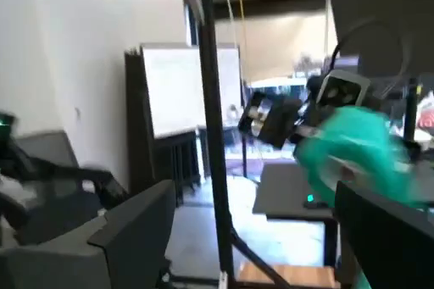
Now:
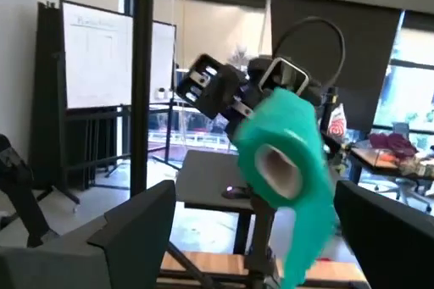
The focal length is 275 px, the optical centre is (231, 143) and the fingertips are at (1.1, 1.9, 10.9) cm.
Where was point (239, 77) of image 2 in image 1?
[295, 103]
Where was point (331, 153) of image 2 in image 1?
[413, 154]
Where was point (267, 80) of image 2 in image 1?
[322, 98]
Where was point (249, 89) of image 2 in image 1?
[310, 106]
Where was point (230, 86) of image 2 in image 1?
[291, 115]
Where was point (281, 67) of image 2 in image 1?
[335, 80]
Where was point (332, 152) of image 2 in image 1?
[415, 153]
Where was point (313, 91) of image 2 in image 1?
[375, 95]
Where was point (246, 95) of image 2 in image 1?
[307, 114]
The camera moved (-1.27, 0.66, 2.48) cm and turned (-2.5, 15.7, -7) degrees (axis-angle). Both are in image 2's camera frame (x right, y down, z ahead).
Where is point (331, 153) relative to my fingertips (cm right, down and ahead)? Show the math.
In image 1: (413, 154)
Lens distortion: small, but the parallax is too slight for a reliable depth
Depth by eye ≈ 28.5 cm
Right of the camera = (x - centre x) · depth / focal length = (331 - 231) · 28.5 / 275 = 10.4 cm
Down from the camera = (y - centre y) · depth / focal length = (153 - 143) · 28.5 / 275 = 1.0 cm
Offset = (right, down, depth) - fingertips = (10.4, 1.0, 28.5) - (1.1, 1.9, 10.9) = (9.3, -0.9, 17.6) cm
Between the fingers? no
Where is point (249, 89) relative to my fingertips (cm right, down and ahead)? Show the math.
In image 1: (310, 106)
Lens distortion: small
With the camera's turn undone = (310, 106) rotated by (2.5, -15.7, 7) degrees = (237, 101)
Parallax in x = 237 - 249 = -12 px
Pixels from centre = 237 - 231 = 6 px
Depth = (focal length · move right - pixels from centre · move ahead) / parallax = (275 · (-1.27) - 6 · 2.48) / (-12) = (-349.25 - 14.88) / (-12) = -364.13 / (-12) = 30.3 cm
Right of the camera = (x - centre x) · depth / focal length = (249 - 231) · 30.3 / 275 = 2.0 cm
Down from the camera = (y - centre y) · depth / focal length = (89 - 143) · 30.3 / 275 = -5.9 cm
Offset = (right, down, depth) - fingertips = (2.0, -5.9, 30.3) - (1.1, 1.9, 10.9) = (0.9, -7.8, 19.4) cm
Between the fingers? no
